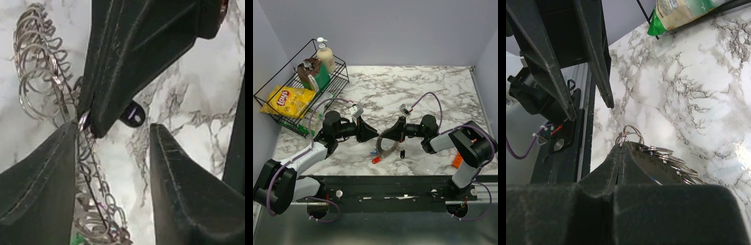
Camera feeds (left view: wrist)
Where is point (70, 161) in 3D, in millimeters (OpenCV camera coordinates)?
(-14, 11, 125)

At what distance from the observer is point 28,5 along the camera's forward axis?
1.158ft

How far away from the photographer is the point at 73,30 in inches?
14.30

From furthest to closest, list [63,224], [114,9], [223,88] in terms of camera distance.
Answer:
[223,88] > [114,9] > [63,224]

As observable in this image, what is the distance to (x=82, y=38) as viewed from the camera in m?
0.364

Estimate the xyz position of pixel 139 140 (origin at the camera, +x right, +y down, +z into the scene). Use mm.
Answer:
(13, 14, 350)

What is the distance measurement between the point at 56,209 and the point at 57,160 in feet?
0.039

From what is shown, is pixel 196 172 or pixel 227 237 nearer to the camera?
pixel 227 237

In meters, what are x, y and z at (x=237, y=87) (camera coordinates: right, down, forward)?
(0.113, -0.034, 0.425)

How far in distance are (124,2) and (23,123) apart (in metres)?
0.161

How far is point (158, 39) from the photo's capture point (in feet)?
0.687

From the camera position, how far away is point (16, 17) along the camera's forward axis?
1.126 feet

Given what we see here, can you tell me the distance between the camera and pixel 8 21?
1.111 ft

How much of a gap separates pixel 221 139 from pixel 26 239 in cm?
33.0

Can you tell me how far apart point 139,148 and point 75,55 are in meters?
0.091

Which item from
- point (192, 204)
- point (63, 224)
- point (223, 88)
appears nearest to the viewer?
point (192, 204)

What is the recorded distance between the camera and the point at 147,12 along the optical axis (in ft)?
0.575

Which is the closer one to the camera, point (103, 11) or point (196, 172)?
point (196, 172)

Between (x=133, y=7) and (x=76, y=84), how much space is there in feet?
0.541

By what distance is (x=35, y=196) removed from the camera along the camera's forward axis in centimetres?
8.8

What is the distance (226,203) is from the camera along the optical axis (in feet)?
0.269

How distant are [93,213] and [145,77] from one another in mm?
66

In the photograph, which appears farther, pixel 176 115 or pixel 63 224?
pixel 176 115
